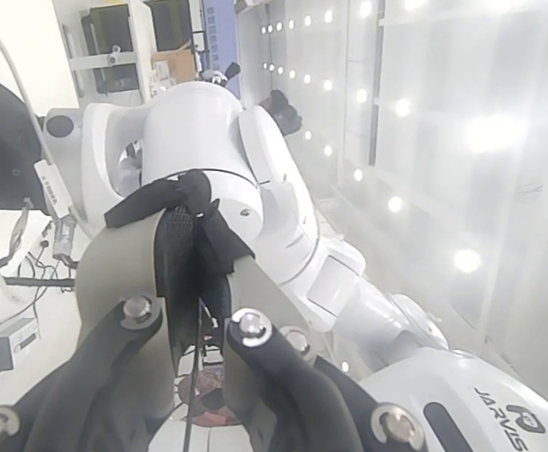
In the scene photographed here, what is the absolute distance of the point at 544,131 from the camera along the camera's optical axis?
4.23m

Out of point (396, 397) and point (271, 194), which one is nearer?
point (271, 194)

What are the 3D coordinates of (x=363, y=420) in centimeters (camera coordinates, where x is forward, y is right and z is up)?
(7.8, 1.5, -3.5)

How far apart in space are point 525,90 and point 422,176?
60.71 inches

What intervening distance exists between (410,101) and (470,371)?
221.98 inches

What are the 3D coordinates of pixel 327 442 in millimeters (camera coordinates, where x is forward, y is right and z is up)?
(70, 8, -36)

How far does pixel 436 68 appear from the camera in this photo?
17.140 feet

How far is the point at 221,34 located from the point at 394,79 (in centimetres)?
270.7

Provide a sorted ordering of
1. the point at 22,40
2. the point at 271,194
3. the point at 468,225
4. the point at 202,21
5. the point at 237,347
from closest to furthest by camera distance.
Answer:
the point at 237,347, the point at 271,194, the point at 22,40, the point at 468,225, the point at 202,21

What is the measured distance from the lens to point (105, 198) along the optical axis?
8.24 inches

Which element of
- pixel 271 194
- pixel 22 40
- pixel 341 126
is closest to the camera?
pixel 271 194

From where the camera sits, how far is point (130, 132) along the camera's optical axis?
0.800 feet

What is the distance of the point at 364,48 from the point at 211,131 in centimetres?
681.9

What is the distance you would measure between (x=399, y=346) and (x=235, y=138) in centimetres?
47.9

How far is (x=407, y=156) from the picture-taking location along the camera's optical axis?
5850mm

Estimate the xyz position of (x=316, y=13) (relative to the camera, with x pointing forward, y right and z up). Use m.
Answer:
(6.995, 0.618, 3.599)

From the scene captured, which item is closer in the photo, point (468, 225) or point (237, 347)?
point (237, 347)

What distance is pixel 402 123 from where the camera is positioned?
19.249 ft

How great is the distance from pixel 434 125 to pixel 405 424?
573.2 cm

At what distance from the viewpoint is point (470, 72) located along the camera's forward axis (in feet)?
15.82

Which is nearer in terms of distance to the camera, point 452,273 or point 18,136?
point 18,136

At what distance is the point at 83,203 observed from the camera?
0.21m

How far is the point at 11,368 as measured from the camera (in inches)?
56.56
